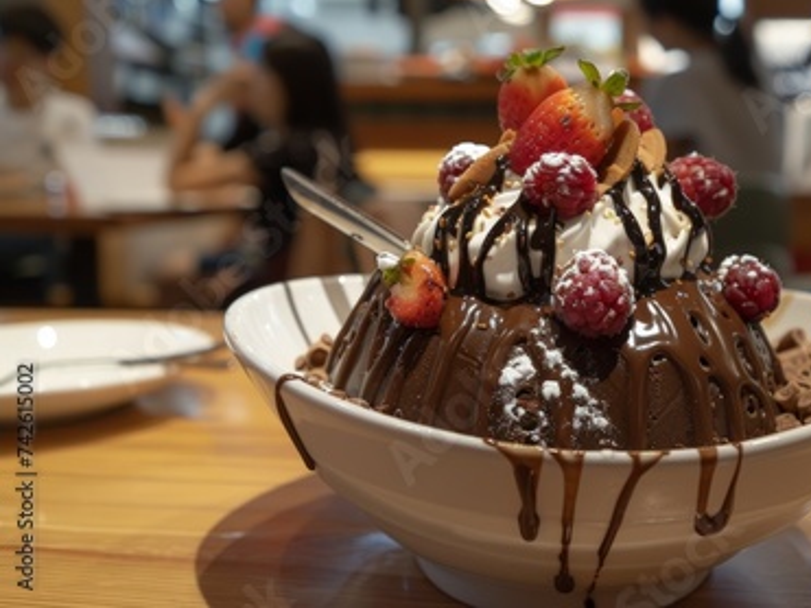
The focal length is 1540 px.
Question: So how long's the sliced almond at <619, 156> (millimeters)?
Answer: 22

Question: How long is the strawberry at <571, 121> at its longest point (millimeters)?
Answer: 41

Question: is the strawberry at <571, 121> over 51 millimetres wide
Reply YES or NO.
Answer: NO

Question: How broad is the raspberry at <593, 296> (millimeters)?
Answer: 21

